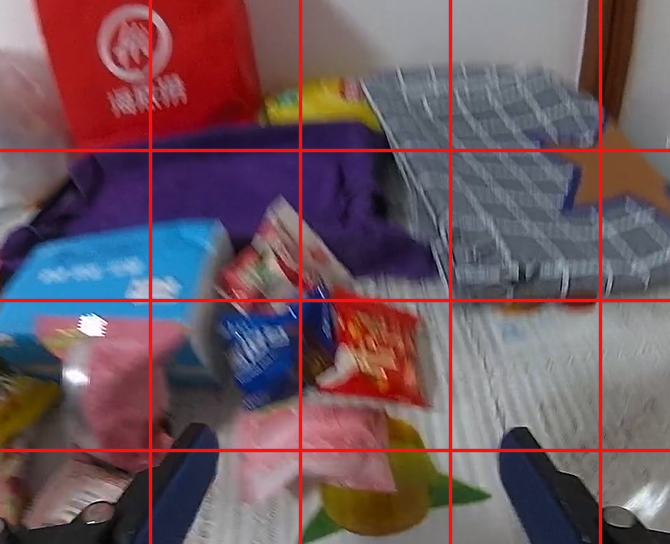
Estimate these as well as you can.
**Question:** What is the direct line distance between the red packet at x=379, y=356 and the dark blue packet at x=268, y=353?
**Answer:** About 5.4 centimetres

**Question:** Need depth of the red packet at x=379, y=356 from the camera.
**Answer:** About 19.7 centimetres

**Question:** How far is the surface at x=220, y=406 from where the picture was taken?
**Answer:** About 21.0 centimetres

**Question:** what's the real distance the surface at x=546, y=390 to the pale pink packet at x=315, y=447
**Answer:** About 13.1 centimetres

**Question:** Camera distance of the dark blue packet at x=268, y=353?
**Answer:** About 19.8 centimetres

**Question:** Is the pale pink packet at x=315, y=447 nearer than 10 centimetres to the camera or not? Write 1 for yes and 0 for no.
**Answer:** 0

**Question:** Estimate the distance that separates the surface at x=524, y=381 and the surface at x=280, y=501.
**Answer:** About 14.3 centimetres

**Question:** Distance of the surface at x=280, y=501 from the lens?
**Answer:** About 16.7 centimetres

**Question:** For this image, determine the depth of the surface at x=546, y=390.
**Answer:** About 20.0 centimetres

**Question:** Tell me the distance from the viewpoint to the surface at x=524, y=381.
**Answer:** About 20.6 centimetres

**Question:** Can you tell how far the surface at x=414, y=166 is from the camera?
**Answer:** About 29.2 centimetres

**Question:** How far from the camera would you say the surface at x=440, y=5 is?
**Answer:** About 44.9 centimetres

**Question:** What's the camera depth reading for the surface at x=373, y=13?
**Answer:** About 45.8 centimetres

